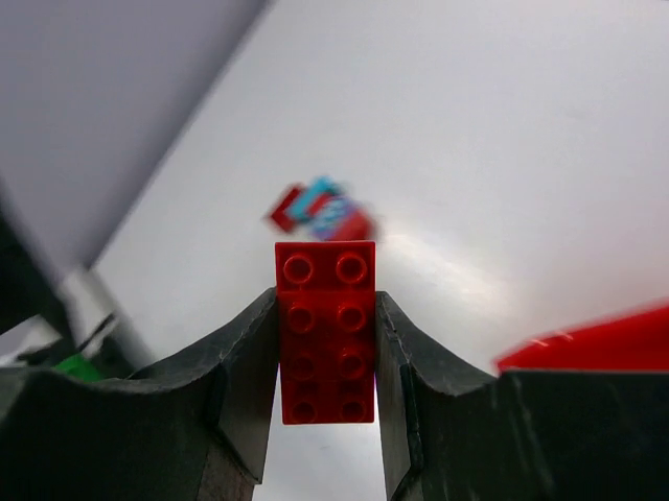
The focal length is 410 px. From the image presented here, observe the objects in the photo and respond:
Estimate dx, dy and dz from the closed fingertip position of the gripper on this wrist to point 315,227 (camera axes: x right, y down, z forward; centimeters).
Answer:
(-2.8, -4.4, 34.3)

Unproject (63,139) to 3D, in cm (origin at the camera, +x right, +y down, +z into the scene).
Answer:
(-44.9, -17.6, 65.3)

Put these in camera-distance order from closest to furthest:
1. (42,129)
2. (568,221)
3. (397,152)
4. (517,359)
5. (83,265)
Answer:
1. (517,359)
2. (568,221)
3. (397,152)
4. (42,129)
5. (83,265)

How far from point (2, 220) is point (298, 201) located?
1.078 feet

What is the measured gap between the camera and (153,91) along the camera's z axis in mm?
714

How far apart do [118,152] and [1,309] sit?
57.1 centimetres

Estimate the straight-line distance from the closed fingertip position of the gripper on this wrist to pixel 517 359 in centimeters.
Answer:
23.4

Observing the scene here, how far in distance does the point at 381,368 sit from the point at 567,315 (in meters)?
0.318

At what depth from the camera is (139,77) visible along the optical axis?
689 mm

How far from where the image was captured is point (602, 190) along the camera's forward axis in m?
0.385

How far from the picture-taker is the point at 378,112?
54.0 centimetres

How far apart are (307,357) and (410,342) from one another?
0.050m

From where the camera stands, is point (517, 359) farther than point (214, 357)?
Yes

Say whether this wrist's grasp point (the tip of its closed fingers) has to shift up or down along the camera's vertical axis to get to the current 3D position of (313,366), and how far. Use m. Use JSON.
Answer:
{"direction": "down", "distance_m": 0.020}

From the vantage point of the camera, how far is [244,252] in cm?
57.9

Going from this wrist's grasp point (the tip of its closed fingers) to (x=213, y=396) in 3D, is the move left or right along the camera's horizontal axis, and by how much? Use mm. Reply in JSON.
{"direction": "left", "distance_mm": 17}

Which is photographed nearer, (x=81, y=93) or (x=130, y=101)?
(x=81, y=93)

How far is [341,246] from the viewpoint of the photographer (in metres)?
0.133

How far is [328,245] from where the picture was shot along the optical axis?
0.436ft

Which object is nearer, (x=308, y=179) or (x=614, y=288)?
(x=614, y=288)

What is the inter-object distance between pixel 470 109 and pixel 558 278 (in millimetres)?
220

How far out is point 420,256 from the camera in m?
0.452

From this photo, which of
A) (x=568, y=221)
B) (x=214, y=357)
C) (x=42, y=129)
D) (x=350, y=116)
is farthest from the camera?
(x=42, y=129)

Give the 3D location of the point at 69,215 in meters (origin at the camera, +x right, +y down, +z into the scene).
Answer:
(-0.479, -0.058, 0.714)

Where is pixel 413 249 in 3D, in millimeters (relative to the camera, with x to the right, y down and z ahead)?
(79, 2, 459)

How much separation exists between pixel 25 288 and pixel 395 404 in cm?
23.2

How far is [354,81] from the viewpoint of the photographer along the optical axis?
0.577 metres
